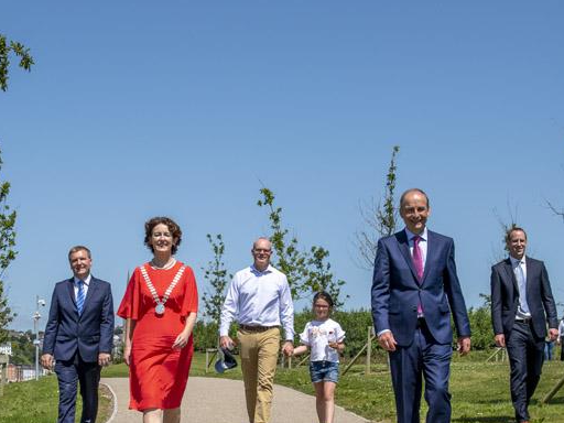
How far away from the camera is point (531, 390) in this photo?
1329cm

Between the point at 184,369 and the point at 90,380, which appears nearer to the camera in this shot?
the point at 184,369

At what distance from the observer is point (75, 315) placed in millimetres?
11301

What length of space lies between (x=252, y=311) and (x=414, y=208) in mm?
3492

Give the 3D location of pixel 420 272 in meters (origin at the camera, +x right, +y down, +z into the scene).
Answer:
(1.14, 0.51, 9.01)

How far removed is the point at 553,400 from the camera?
17023mm

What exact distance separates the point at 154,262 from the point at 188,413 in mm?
6967

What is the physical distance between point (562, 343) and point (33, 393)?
60.8 ft

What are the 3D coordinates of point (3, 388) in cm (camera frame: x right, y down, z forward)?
(-717, 455, 2700)

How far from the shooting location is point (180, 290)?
9.25m

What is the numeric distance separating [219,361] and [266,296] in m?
0.92

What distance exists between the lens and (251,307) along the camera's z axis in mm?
11908

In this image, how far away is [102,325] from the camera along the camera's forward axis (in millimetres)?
11355

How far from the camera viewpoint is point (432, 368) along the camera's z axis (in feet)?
29.0

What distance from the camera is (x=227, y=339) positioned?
1090 centimetres

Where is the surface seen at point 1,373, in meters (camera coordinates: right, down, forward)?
(-7.17, 4.15, 26.79)

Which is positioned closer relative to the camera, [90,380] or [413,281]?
[413,281]

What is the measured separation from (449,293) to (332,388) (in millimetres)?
3522

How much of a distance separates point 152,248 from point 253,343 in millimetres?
2888

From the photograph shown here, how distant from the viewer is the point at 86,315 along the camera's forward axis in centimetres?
1130
